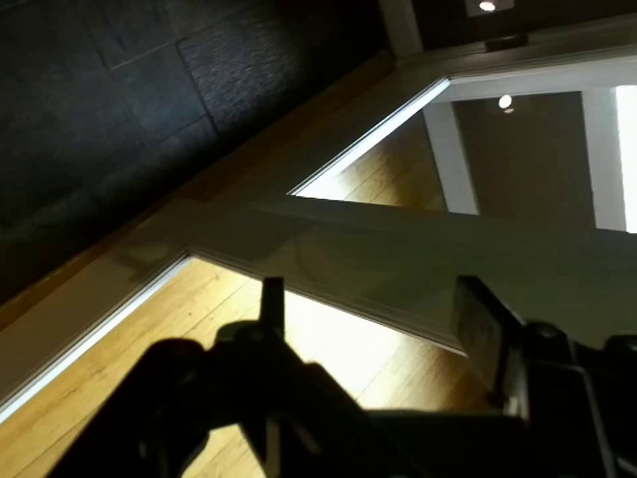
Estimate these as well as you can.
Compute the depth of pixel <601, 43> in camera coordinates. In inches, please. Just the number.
38.5
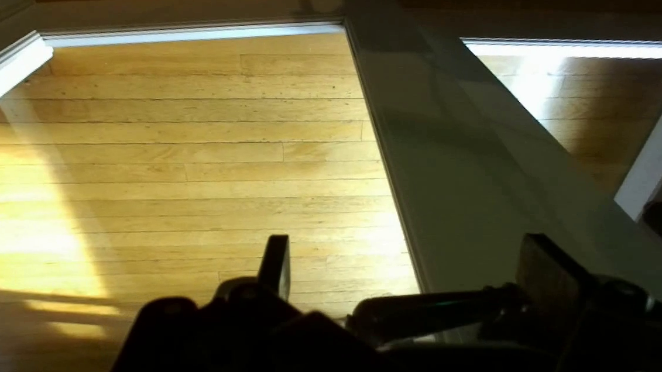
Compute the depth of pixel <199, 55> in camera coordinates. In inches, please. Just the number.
43.2
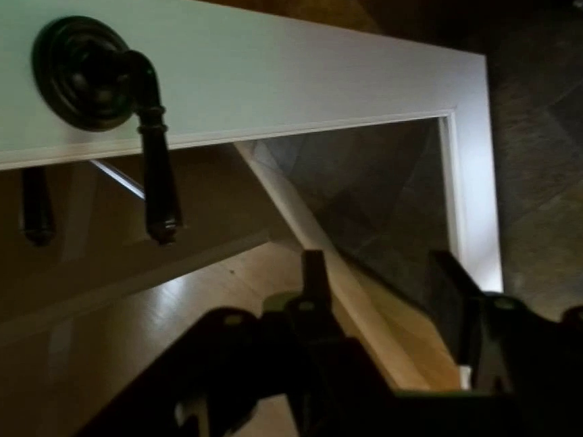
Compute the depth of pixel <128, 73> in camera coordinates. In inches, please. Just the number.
12.2
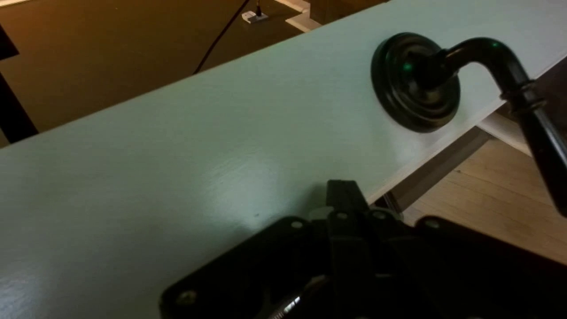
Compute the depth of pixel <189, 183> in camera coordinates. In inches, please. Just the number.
6.2
